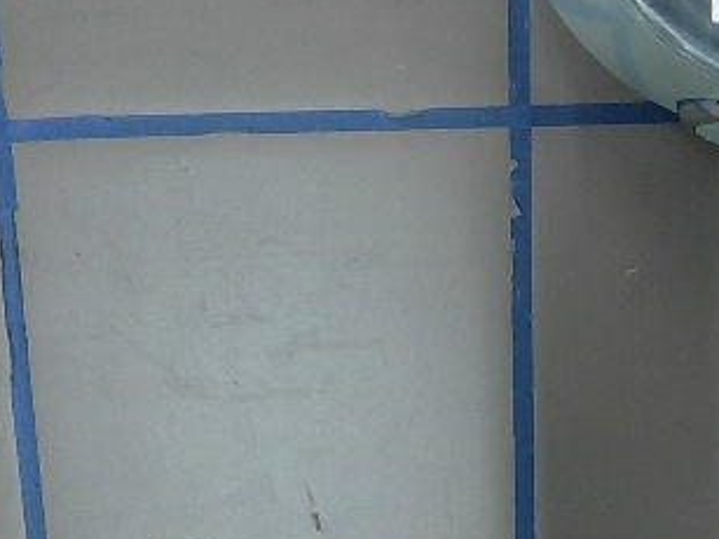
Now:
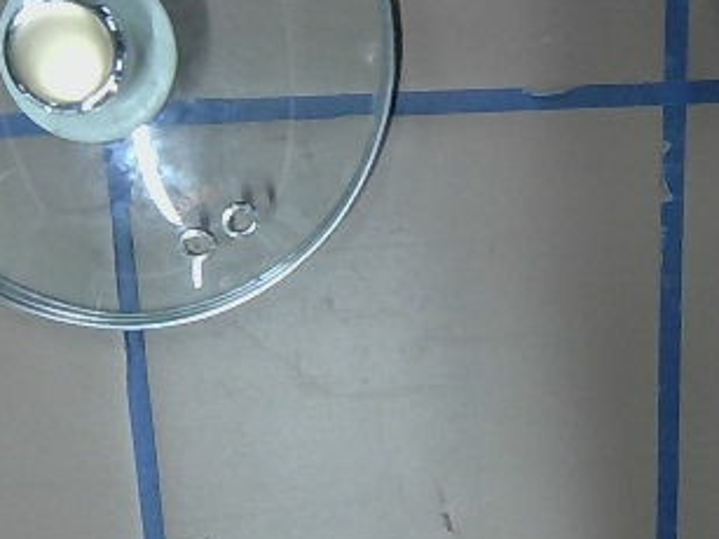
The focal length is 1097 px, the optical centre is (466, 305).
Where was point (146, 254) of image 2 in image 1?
[30, 260]
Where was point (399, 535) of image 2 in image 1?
[269, 533]
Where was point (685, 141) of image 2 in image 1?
[530, 161]
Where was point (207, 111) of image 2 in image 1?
[88, 127]
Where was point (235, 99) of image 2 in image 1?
[114, 118]
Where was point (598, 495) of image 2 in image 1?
[458, 496]
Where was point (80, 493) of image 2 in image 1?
out of view
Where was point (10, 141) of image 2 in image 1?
out of view
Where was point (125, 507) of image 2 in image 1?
[8, 504]
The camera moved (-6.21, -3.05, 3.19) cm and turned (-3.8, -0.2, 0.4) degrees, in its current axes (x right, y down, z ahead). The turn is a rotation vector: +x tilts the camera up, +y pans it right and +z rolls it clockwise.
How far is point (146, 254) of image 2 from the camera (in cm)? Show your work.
Match in image 1: (30, 260)
Lens distortion: small
With the camera's turn undone = (30, 260) rotated by (3.8, 0.2, -0.4) degrees = (32, 190)
Parallax in x = 32 - 146 = -114 px
Pixels from centre = 32 - 466 = -434 px
Depth = (focal length * move right - pixels from centre * move ahead) / parallax = (1097 * (-6.21) - (-434) * 3.19) / (-114) = (-6812.37 - (-1384.46)) / (-114) = -5427.91 / (-114) = 47.6 cm
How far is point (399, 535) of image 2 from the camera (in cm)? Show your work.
Match in image 1: (269, 533)
Lens distortion: small
With the camera's turn undone = (269, 533) rotated by (3.8, 0.2, -0.4) degrees = (277, 459)
Parallax in x = 277 - 399 = -122 px
Pixels from centre = 277 - 466 = -189 px
Depth = (focal length * move right - pixels from centre * move ahead) / parallax = (1097 * (-6.21) - (-189) * 3.19) / (-122) = (-6812.37 - (-602.91)) / (-122) = -6209.46 / (-122) = 50.9 cm
